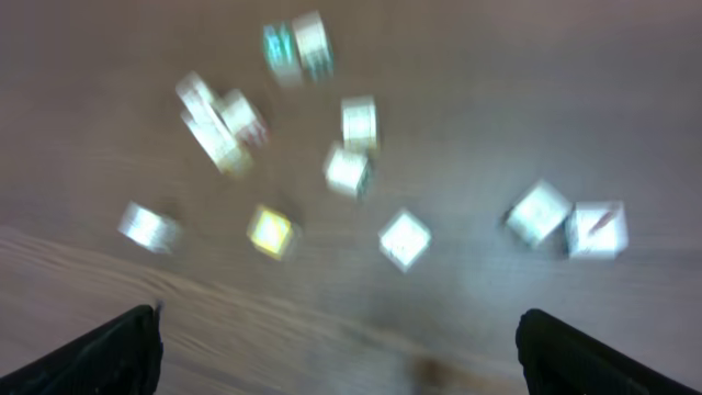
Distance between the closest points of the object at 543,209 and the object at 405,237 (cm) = 6.0
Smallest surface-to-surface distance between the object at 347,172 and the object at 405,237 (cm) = 3.9
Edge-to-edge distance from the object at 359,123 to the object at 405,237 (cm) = 6.3
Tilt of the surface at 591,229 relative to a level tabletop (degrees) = 0
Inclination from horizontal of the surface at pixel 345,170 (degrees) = 4
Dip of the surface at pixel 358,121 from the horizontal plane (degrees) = 2
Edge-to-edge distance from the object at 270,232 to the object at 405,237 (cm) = 7.9
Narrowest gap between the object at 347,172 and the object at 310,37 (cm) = 8.4
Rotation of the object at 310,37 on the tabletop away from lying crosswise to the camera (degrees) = 71
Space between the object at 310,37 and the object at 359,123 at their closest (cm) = 4.4
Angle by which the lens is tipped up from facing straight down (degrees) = 19
